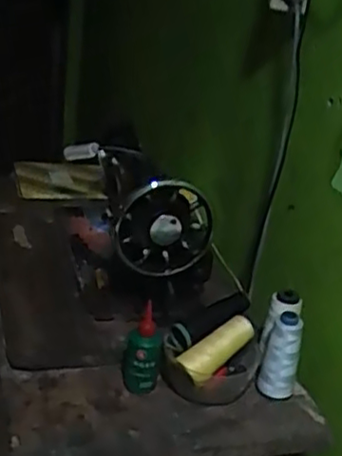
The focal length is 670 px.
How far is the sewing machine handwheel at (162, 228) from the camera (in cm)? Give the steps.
Edges: (112, 228), (212, 227)
Actual size ~ 13.2 cm
Size in the image = sqrt((212 - 112)**2 + (228 - 227)**2) = 100 px
Depth = focal length * actual size / size in the image = 670 * 13.2 / 100 = 88.4 cm
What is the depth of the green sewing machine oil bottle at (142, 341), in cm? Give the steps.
Edges: (149, 299), (137, 394)
Actual size ~ 11.7 cm
Size in the image = sqrt((149 - 137)**2 + (394 - 299)**2) = 96 px
Depth = focal length * actual size / size in the image = 670 * 11.7 / 96 = 81.7 cm
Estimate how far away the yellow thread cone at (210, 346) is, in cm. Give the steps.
Edges: (187, 372), (251, 323)
Actual size ~ 10.2 cm
Size in the image = sqrt((251 - 187)**2 + (372 - 323)**2) = 81 px
Depth = focal length * actual size / size in the image = 670 * 10.2 / 81 = 84.4 cm
